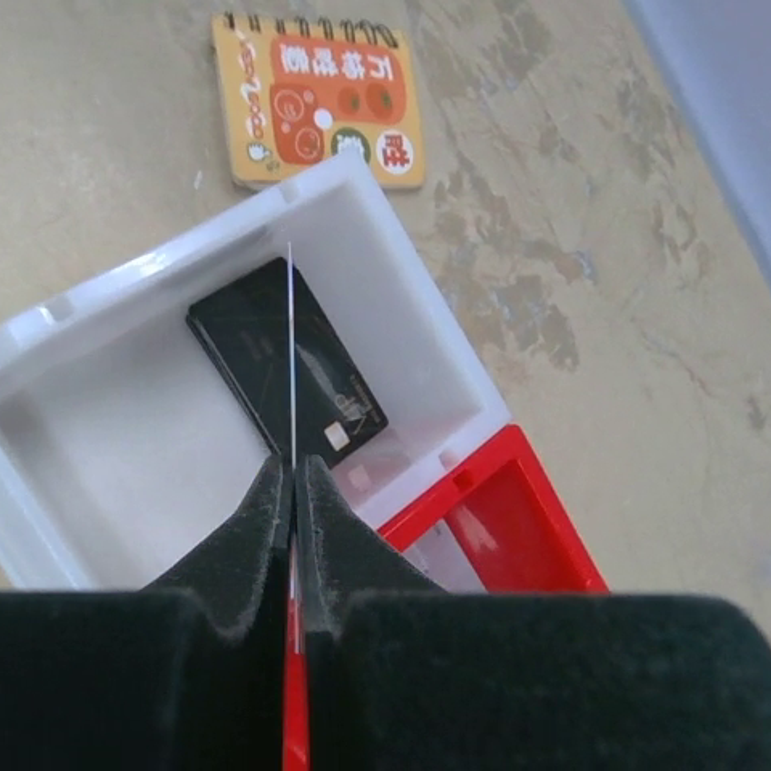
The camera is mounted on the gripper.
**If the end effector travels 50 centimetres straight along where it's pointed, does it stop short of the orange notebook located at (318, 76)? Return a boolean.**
False

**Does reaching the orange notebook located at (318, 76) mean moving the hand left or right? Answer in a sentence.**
Measured against the claw, the orange notebook located at (318, 76) lies right.

